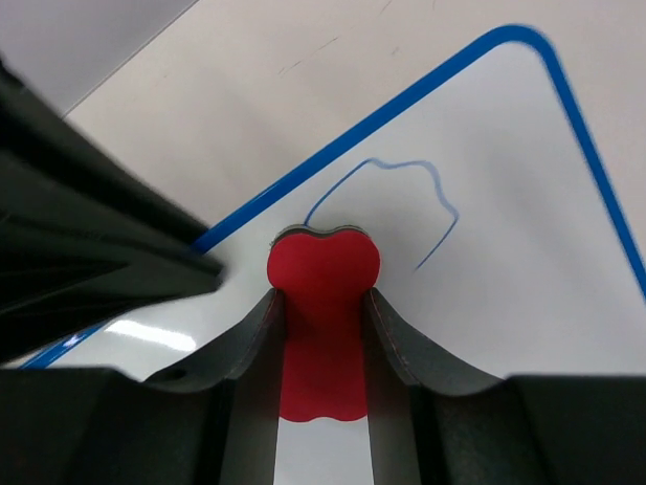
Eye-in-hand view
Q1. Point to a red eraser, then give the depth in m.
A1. (324,308), 0.14 m

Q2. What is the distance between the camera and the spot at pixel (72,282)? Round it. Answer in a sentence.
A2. Looking through the camera, the spot at pixel (72,282) is about 0.11 m away.

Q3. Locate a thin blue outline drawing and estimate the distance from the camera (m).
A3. (439,186), 0.16 m

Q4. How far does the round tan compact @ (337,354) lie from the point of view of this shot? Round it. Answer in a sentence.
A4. No round tan compact in view, so I can't say.

